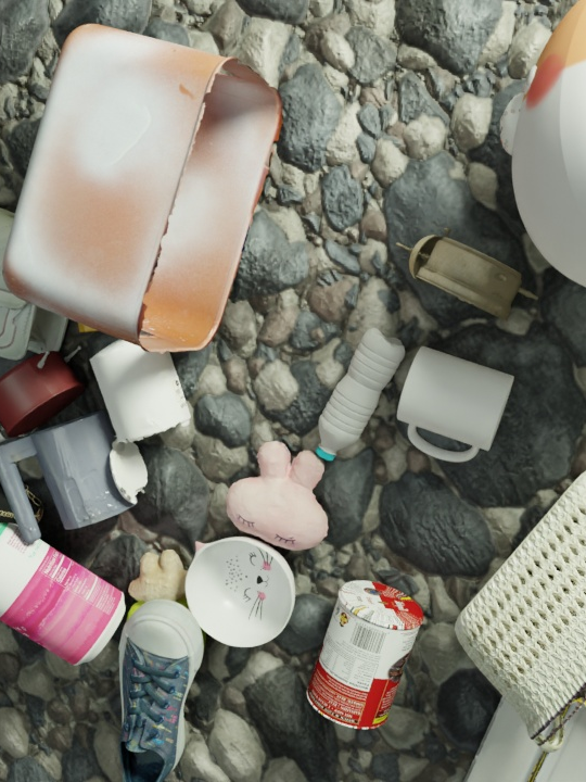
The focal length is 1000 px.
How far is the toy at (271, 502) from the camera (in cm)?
100.1
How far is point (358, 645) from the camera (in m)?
0.944
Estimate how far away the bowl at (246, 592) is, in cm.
102.4
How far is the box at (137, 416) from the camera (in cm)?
101.1
